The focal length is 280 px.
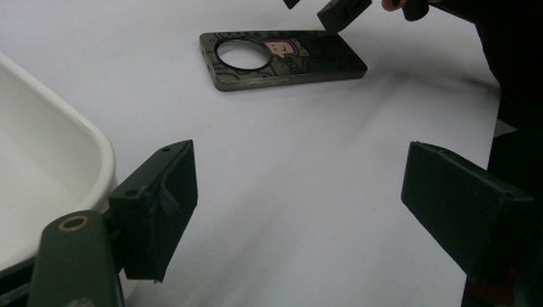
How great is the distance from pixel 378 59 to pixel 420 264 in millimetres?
239

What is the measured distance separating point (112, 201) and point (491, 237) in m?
0.093

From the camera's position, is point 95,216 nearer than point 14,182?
Yes

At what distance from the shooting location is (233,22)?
32.2 cm

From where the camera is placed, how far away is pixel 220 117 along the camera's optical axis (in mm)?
224

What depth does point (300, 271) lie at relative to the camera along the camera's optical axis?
159 millimetres

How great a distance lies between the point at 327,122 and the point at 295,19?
17.8 cm

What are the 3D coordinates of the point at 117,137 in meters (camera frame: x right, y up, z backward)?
(-0.107, 0.011, -0.193)

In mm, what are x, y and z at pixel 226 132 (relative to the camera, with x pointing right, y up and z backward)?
(-34, 16, -215)

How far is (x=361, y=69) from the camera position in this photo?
0.944 feet

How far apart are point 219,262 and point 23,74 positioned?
0.394ft

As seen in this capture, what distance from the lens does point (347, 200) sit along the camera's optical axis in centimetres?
19.7

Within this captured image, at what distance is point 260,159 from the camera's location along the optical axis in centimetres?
20.5

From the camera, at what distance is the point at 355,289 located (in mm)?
159

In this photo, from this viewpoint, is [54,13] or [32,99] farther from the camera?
[54,13]

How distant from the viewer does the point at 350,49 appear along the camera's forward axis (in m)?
0.306

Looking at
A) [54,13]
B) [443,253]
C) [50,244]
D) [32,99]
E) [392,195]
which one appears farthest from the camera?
[54,13]

